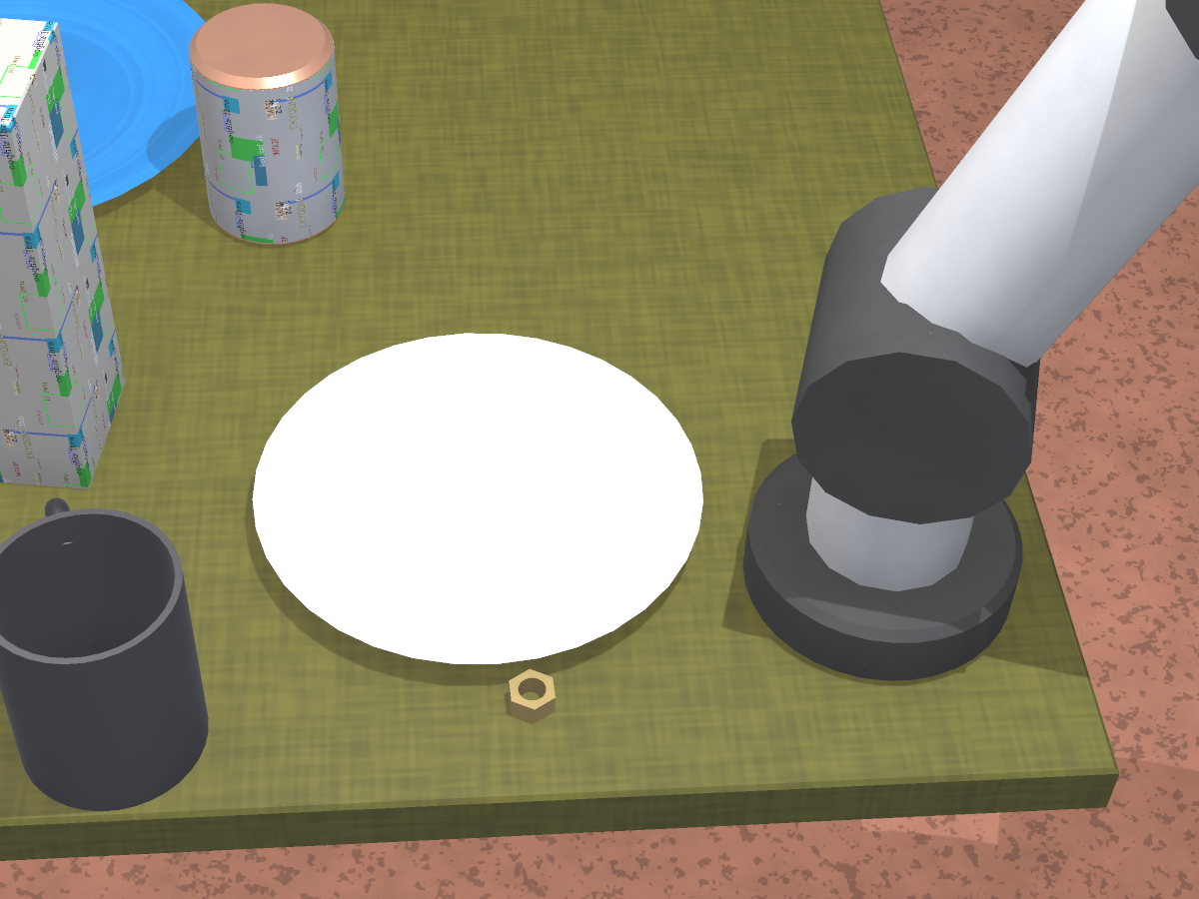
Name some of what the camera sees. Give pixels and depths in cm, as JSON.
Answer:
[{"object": "nut", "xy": [532, 685], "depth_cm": 88.4}, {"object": "plate", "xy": [478, 498], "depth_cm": 96.0}]

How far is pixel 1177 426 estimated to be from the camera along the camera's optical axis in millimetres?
1886

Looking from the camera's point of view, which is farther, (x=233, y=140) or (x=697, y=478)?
(x=233, y=140)

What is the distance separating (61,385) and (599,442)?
10.10 inches

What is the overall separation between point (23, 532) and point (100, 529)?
31mm

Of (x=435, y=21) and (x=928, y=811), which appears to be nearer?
(x=928, y=811)

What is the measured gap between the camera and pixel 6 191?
82.9cm

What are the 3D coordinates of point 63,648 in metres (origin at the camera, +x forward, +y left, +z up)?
(0.868, 0.232, -0.086)

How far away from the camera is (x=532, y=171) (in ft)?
3.744

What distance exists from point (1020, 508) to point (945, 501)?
0.166 m

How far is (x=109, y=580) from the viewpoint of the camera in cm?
84.8

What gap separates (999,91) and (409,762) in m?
1.574

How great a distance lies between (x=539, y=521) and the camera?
3.123 ft

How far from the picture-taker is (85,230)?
36.25 inches

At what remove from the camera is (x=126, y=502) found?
95.6cm

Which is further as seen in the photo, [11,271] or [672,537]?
[672,537]

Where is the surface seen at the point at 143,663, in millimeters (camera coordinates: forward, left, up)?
(783, 178, -84)

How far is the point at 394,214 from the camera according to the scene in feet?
3.643
